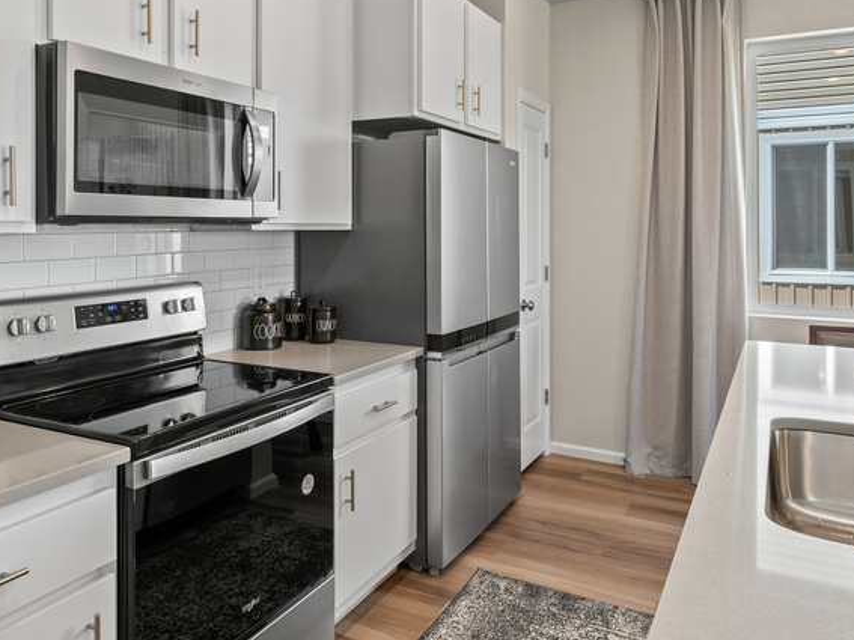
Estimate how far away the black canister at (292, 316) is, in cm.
281.2
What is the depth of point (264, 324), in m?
2.596
